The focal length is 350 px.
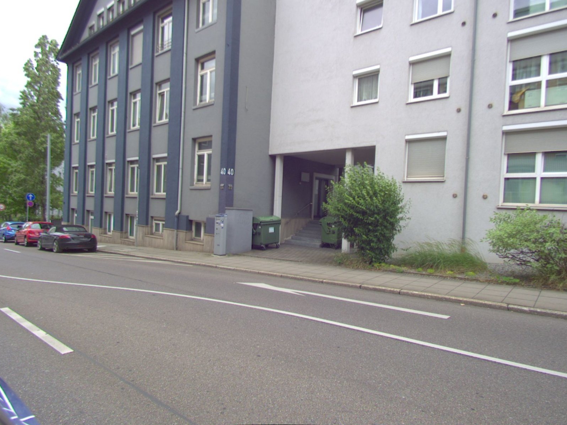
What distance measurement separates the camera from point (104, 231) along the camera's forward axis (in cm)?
2318

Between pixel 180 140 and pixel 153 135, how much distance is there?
2.82m

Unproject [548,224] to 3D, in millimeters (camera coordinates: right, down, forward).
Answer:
(6349, 281, 8553)

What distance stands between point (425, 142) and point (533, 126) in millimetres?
3088

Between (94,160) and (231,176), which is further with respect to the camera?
(94,160)

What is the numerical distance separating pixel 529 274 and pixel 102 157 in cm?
2349

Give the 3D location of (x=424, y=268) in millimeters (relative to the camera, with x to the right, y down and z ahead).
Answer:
(4062, 1574, 10287)

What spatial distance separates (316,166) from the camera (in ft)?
66.0

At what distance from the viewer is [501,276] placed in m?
8.66

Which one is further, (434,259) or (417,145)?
(417,145)

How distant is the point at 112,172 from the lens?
2265 cm

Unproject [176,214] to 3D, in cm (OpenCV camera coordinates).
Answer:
(-521, 8, 1717)

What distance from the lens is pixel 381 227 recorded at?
34.5 feet

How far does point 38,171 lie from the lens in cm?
3436

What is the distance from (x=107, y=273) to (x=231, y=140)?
7391 mm

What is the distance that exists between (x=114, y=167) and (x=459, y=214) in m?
20.0

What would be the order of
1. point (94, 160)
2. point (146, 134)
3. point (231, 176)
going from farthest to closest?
point (94, 160), point (146, 134), point (231, 176)

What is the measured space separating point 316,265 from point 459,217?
190 inches

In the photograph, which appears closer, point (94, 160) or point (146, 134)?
point (146, 134)

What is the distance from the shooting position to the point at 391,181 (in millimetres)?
13029

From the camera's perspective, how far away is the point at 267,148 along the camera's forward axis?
1690 cm

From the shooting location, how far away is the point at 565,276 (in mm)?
8011

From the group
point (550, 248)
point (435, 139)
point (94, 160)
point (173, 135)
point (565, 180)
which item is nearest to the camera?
point (550, 248)
